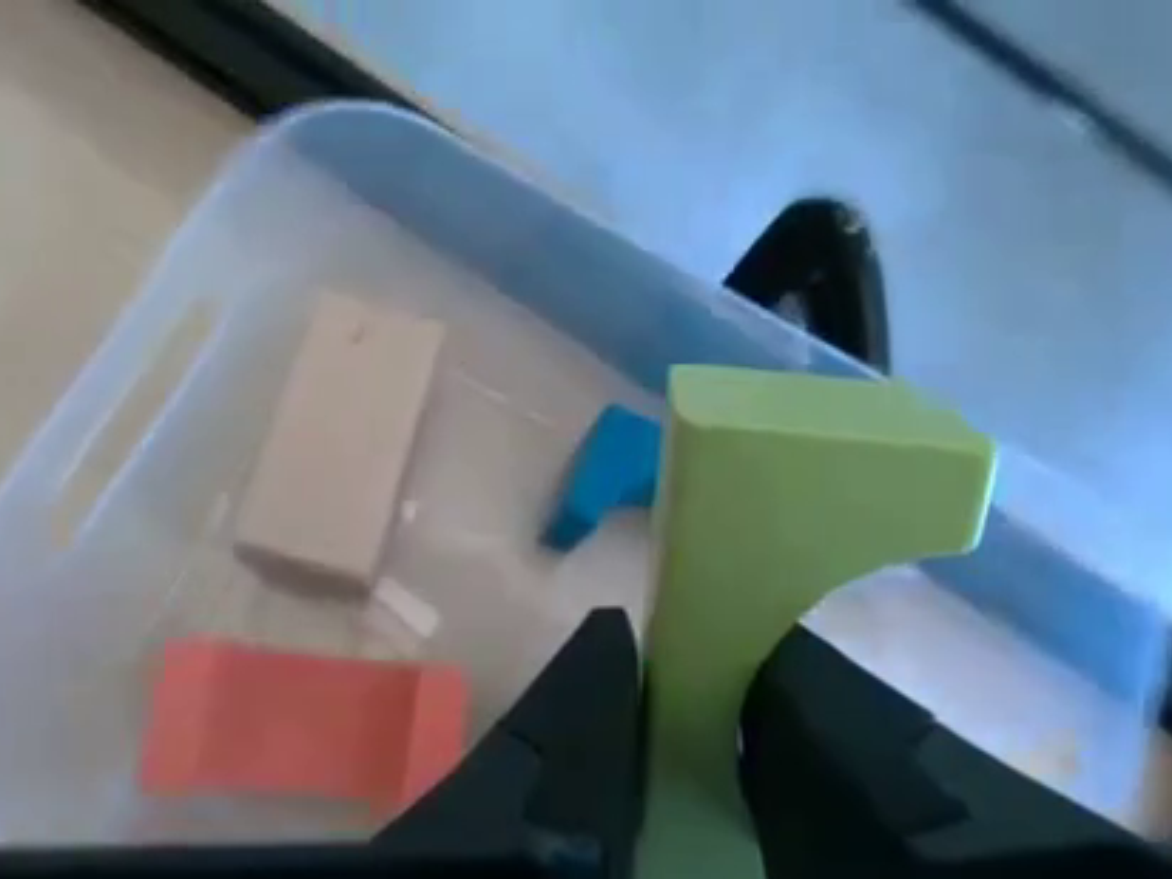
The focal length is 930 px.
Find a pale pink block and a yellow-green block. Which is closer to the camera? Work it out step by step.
Pale pink block: at (337, 442), depth ≈ 19.9 cm
Yellow-green block: at (812, 527), depth ≈ 8.4 cm
Comparison: 8.4 < 19.9
Closer to the camera: yellow-green block
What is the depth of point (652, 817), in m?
0.097
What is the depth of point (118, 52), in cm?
24.2
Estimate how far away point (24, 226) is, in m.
0.226
